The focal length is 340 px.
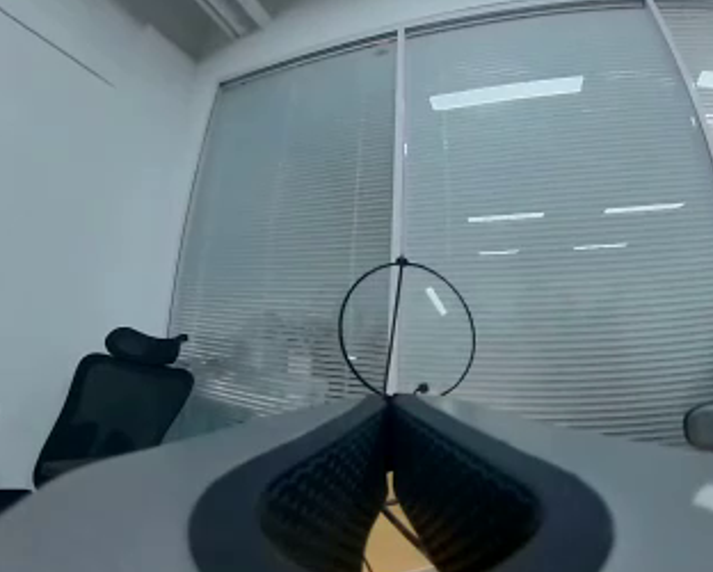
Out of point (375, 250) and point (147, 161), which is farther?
point (147, 161)

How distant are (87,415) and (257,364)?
2.182 ft

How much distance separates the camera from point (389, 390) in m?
1.109

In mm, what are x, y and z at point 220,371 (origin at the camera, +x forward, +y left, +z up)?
(1418, 569, -368)

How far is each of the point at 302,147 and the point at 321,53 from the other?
53.8 cm

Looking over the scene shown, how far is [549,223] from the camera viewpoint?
0.980m

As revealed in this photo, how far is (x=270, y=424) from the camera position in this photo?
0.095 meters

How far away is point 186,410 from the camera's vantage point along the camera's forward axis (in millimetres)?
1469

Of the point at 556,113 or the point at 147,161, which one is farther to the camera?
the point at 147,161

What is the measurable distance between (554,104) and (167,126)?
188.8 cm

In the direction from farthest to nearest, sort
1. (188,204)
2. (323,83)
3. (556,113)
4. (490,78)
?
(188,204) > (323,83) > (490,78) > (556,113)

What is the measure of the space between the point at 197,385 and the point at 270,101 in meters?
1.379

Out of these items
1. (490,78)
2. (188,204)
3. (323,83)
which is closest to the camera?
(490,78)

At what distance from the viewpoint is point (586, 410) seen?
873 millimetres

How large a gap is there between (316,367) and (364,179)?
0.723m

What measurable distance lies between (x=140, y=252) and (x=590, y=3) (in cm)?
232.8

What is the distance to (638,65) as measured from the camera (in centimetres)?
87.2

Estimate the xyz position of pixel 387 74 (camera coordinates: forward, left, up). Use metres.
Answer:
(1.302, -0.122, 0.911)

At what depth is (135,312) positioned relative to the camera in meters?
1.488

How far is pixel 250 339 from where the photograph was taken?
4.523 ft

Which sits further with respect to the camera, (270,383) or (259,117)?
(259,117)

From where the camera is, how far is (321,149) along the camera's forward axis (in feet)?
4.515

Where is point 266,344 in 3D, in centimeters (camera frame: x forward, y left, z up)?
(134.5, 35.2, -23.1)
